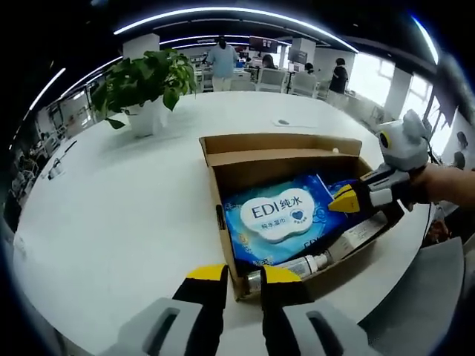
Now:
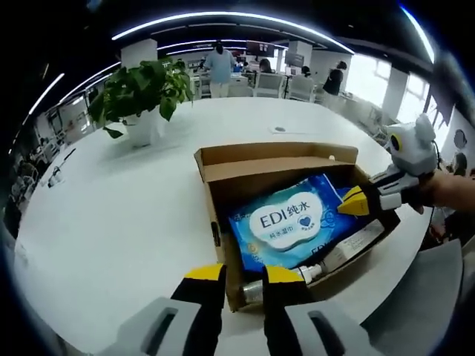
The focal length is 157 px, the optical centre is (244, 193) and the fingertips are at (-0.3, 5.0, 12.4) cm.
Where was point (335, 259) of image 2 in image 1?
[341, 248]
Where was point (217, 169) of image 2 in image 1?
[220, 157]
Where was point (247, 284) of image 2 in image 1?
[249, 273]
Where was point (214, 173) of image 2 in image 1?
[217, 160]
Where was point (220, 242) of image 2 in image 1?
[224, 226]
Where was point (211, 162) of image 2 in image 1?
[214, 151]
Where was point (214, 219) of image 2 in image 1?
[219, 203]
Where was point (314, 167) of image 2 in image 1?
[319, 157]
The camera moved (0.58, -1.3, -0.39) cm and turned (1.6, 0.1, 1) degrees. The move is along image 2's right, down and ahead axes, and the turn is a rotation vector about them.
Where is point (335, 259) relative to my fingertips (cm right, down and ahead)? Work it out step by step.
Match in image 1: (341, 248)
Lens distortion: too large to triangulate
Estimated depth ≈ 17.3 cm
Right of the camera ≈ 12.4 cm
Down from the camera ≈ 8.9 cm
From the fingertips = (right, down, depth) - fingertips = (12.4, 8.9, 17.3) - (-0.3, 5.0, 12.4) = (12.7, 3.9, 4.9) cm
Between the fingers? no
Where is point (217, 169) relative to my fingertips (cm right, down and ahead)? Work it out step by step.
Match in image 1: (220, 157)
Lens distortion: small
With the camera's turn undone = (220, 157) rotated by (-1.6, -0.1, -1) degrees = (219, 162)
Shift in y = 162 - 169 = -7 px, too small to triangulate
Estimated depth ≈ 27.1 cm
Right of the camera ≈ -4.8 cm
Down from the camera ≈ -4.2 cm
From the fingertips = (right, down, depth) - fingertips = (-4.8, -4.2, 27.1) - (-0.3, 5.0, 12.4) = (-4.5, -9.2, 14.7) cm
Between the fingers? no
